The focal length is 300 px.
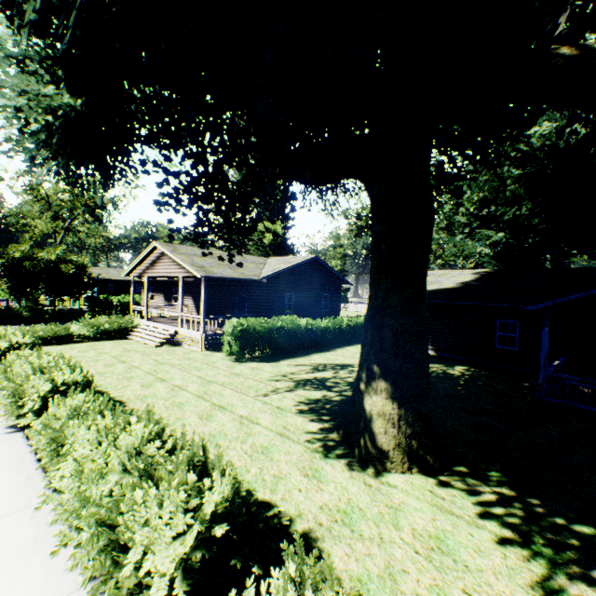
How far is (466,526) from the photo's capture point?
16.8ft

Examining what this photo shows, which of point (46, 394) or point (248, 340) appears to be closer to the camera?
point (46, 394)

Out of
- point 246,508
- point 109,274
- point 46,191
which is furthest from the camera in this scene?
point 109,274

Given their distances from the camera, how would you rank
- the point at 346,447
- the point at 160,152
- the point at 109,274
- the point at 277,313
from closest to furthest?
the point at 346,447
the point at 160,152
the point at 277,313
the point at 109,274

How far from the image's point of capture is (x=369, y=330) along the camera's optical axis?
706 cm

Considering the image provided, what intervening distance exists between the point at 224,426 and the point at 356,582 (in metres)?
5.20

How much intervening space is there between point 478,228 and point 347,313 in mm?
25853

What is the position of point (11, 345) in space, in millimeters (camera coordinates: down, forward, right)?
(2020, 12797, -12297)

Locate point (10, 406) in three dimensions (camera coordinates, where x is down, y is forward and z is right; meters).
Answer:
(2.96, 8.12, -7.83)

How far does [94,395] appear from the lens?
330 inches

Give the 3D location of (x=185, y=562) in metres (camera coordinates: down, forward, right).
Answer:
(2.94, 3.32, -1.25)

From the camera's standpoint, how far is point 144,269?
22.4 m

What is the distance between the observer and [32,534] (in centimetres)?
453

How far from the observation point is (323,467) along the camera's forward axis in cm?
669

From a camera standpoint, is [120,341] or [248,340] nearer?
[248,340]

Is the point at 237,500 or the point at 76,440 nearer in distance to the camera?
the point at 237,500

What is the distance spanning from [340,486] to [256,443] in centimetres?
245

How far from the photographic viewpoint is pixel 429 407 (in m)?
6.91

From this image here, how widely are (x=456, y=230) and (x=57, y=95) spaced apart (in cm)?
3531

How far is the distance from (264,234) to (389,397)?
110ft

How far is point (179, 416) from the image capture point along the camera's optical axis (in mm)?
8945

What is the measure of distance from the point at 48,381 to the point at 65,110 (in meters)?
6.90

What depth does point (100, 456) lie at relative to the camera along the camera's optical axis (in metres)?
4.87
